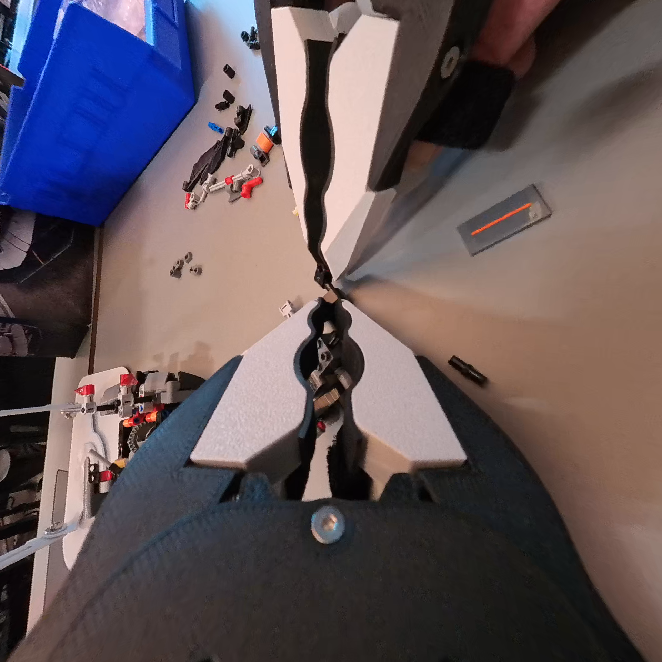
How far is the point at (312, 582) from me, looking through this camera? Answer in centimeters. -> Roughly 4.3 cm.
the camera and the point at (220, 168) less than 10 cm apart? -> No.
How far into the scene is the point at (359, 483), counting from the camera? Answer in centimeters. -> The depth is 14.4 cm.
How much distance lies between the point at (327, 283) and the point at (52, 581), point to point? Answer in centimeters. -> 54.9 cm
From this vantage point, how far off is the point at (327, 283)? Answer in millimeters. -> The camera is 158 mm from the point at (327, 283).
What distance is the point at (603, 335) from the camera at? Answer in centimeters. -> Maybe 10.2 cm.
